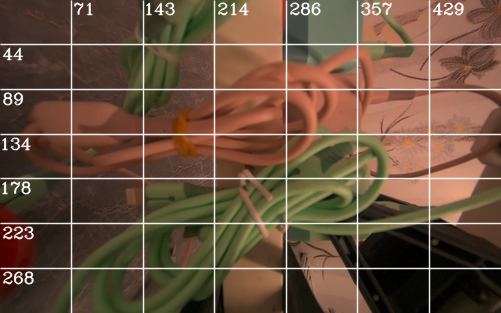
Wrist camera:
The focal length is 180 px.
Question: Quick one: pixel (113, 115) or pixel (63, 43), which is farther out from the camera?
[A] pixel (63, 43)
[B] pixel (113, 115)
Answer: [A] pixel (63, 43)

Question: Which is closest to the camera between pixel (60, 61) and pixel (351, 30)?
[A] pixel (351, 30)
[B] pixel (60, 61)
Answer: [A] pixel (351, 30)

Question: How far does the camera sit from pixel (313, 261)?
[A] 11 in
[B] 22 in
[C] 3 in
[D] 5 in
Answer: [B] 22 in

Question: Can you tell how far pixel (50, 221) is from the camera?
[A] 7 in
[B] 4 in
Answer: [B] 4 in

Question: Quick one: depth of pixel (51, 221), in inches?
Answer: 4 in

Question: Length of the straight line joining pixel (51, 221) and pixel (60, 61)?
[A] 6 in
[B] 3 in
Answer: [B] 3 in

